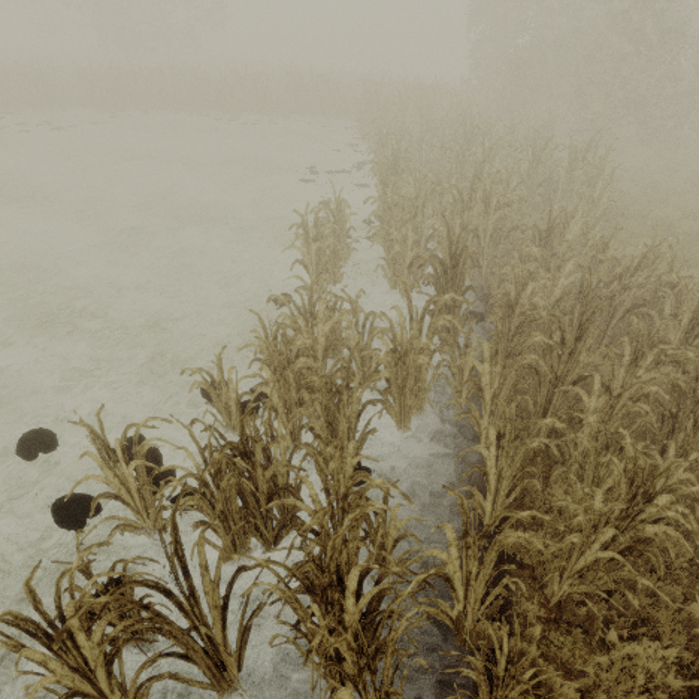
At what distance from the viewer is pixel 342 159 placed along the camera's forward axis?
1846cm

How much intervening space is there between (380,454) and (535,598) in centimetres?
229

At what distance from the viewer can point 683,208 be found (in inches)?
483

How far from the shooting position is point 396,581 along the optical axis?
107 inches

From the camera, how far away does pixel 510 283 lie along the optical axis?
6.52 meters

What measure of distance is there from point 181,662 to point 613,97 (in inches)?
807

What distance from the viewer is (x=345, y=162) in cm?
1813

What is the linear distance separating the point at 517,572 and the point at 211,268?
28.7 feet

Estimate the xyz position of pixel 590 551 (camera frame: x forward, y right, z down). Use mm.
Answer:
(3226, 1685, 1418)

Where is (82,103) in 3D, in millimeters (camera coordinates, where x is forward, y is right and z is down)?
(24730, -13186, -12064)

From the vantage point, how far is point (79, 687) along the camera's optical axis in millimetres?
2883

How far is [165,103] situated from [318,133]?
8180 millimetres

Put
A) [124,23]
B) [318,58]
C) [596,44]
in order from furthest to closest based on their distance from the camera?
[318,58]
[124,23]
[596,44]

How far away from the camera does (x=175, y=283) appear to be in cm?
1002

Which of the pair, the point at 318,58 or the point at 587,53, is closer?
the point at 587,53

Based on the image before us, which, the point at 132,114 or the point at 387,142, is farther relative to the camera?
the point at 132,114

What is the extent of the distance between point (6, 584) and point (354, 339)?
444 cm

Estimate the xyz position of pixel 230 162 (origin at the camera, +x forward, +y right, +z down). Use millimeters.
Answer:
(17866, -4284, -6714)

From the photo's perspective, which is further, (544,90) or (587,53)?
(544,90)

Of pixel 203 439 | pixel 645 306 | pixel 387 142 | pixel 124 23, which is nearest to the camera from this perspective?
pixel 203 439

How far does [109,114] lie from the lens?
2302cm

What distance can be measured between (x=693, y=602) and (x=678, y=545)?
45cm
